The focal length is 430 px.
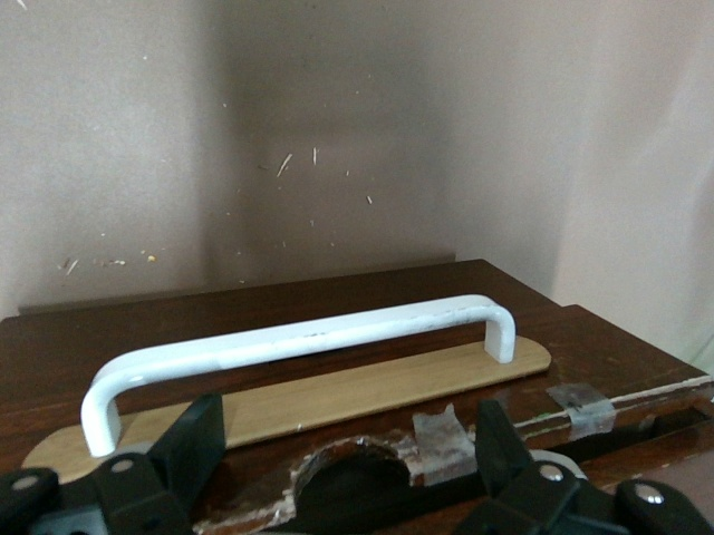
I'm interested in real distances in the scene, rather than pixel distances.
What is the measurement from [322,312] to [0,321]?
0.19 metres

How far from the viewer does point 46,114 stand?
23.6 cm

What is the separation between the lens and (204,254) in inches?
11.40

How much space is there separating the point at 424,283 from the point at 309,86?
151mm

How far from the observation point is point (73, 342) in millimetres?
231

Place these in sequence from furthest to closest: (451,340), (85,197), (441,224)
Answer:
(441,224) > (85,197) > (451,340)

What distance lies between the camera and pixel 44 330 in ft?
0.80

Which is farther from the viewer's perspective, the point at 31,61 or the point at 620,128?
the point at 620,128

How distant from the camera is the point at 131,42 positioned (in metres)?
0.24

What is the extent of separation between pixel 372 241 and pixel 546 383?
17.0 centimetres

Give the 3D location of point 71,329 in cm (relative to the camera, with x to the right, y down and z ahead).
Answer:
(-16.4, 3.3, 24.4)

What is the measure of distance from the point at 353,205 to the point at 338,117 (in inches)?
2.40

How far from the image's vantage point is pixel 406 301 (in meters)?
0.28

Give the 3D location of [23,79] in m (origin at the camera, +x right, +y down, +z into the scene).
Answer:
(-0.178, -0.102, 0.228)

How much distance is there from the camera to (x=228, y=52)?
0.829 feet

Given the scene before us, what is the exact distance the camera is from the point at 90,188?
0.837 ft

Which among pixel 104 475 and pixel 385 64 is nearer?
pixel 104 475

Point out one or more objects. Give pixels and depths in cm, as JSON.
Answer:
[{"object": "white handle", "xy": [300, 346], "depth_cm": 15.1}]
